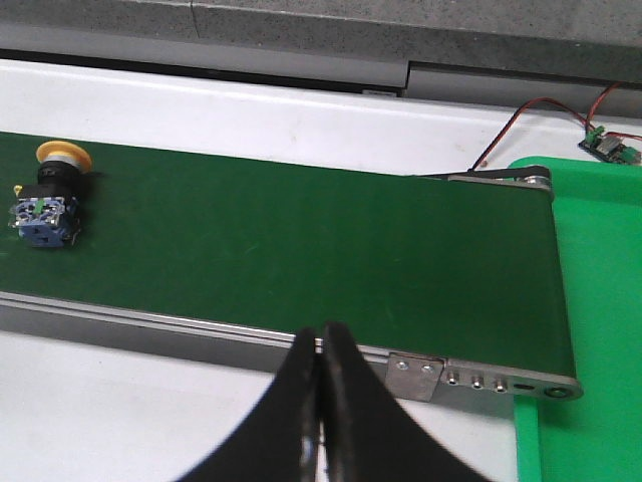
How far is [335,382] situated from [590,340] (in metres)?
0.355

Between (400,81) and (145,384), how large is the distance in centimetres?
39.7

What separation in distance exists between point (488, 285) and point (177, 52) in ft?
1.425

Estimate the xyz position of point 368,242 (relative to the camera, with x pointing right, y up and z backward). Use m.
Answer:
(0.036, -0.009, -0.351)

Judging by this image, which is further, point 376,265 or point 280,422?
point 376,265

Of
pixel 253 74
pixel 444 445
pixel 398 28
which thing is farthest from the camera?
pixel 253 74

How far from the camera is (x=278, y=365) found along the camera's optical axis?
1.143 ft

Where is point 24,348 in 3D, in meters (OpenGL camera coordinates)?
(-0.223, -0.091, -0.379)

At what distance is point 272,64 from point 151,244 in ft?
0.962

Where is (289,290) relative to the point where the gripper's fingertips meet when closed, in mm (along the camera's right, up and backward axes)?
(-22, -9, -212)

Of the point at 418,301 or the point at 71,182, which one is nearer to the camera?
the point at 418,301

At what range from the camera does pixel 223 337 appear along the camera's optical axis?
0.318m

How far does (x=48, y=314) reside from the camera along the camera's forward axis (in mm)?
338

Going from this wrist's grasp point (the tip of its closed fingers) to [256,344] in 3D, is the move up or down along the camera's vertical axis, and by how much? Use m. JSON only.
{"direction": "down", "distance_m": 0.043}

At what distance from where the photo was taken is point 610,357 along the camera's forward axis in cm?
36.6

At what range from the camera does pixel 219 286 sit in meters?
0.331

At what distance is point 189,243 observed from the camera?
0.352 metres

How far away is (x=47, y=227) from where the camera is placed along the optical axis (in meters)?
0.335

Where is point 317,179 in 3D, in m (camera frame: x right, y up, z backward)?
(0.000, 0.039, -0.387)

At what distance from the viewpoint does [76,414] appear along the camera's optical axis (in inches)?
13.73

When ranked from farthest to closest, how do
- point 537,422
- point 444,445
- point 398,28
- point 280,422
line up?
point 398,28 → point 444,445 → point 537,422 → point 280,422

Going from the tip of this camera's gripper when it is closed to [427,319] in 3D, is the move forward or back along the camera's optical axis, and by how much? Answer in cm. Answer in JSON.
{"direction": "forward", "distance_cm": 19.8}

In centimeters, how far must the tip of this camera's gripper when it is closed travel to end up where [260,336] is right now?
20.4

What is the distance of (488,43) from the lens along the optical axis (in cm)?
47.0

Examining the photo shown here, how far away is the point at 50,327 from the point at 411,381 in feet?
0.868

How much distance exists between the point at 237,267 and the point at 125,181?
124 mm

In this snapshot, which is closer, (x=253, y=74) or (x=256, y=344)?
(x=256, y=344)
